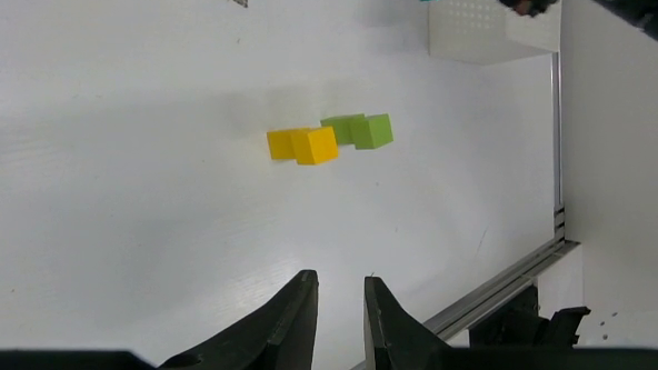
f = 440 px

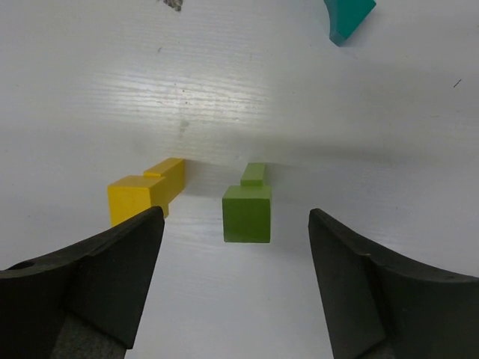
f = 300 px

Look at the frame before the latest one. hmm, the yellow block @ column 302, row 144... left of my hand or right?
Left.
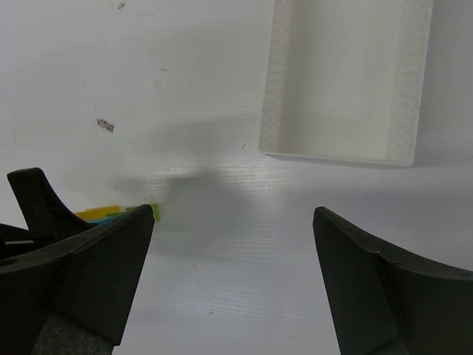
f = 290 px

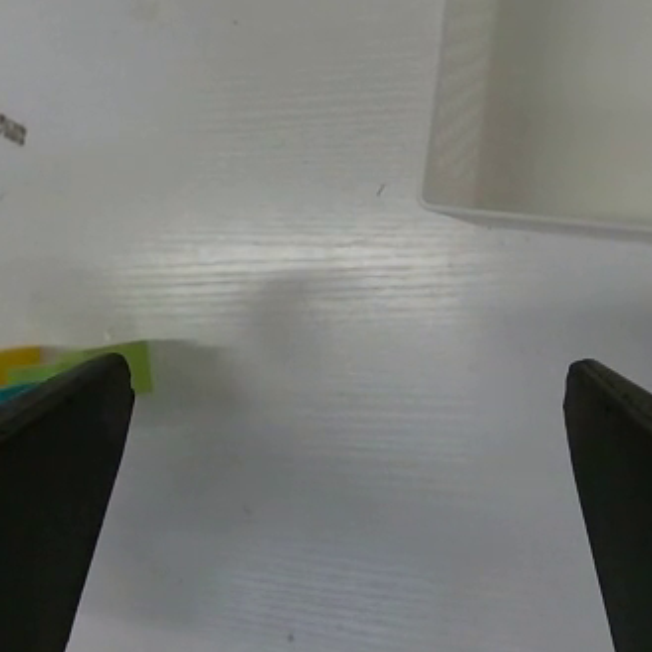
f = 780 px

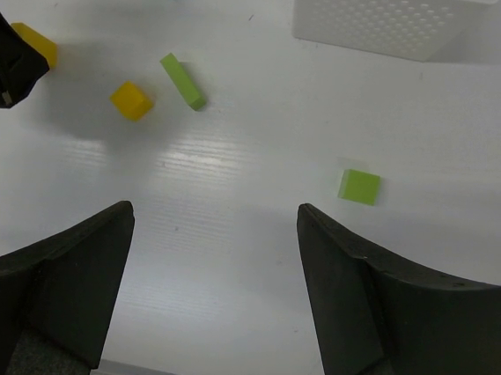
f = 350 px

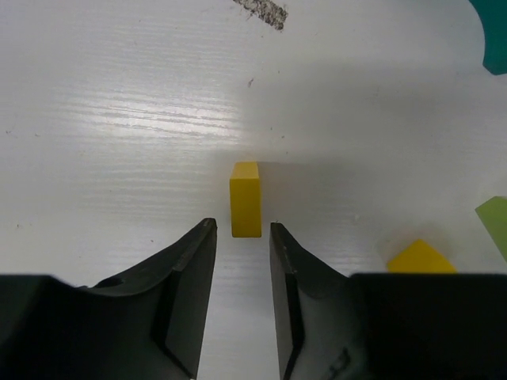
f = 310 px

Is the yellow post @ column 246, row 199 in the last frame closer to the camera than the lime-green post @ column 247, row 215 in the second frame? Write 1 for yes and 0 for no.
1
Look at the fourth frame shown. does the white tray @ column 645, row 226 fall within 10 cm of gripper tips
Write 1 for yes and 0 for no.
0
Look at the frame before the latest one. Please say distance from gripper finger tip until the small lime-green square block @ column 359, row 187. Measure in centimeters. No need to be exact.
17 cm.
